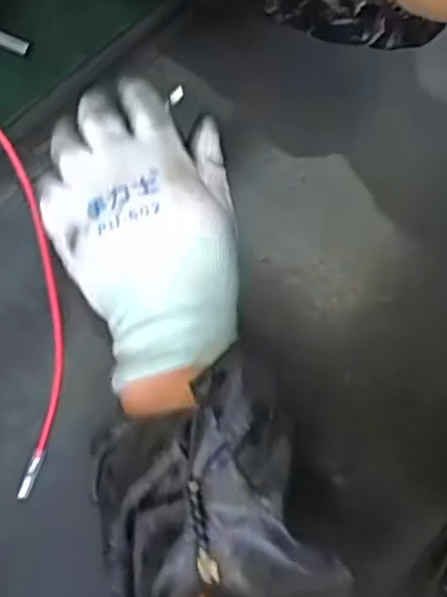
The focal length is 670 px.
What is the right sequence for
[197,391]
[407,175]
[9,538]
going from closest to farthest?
[197,391]
[9,538]
[407,175]

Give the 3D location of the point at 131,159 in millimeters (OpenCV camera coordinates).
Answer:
(-47, -72, 332)

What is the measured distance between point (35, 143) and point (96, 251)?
12.0 centimetres

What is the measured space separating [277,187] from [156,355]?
145 millimetres

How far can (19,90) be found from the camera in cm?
42.2

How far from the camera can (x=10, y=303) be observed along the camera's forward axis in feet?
1.28

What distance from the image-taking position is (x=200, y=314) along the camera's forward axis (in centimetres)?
31.6

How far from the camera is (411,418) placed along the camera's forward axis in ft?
1.23

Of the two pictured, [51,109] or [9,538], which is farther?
[51,109]

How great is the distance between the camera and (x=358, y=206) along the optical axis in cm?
40.0

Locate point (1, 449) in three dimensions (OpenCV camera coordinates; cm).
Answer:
(-12.0, 7.9, 37.1)

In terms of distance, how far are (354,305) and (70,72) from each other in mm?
233

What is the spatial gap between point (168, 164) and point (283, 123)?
0.11 meters

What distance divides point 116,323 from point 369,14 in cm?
19.3

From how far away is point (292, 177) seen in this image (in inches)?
15.91

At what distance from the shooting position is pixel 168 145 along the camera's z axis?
33.6 cm

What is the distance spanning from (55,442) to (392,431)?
18.2cm

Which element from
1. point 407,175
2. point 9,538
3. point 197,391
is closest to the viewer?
point 197,391

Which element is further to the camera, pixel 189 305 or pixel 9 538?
pixel 9 538

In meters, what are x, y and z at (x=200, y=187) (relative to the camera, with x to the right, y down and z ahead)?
(-0.012, -0.059, 0.338)

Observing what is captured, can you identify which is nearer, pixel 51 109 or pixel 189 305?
pixel 189 305

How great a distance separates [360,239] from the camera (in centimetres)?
39.6

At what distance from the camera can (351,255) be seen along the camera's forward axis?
0.39 metres
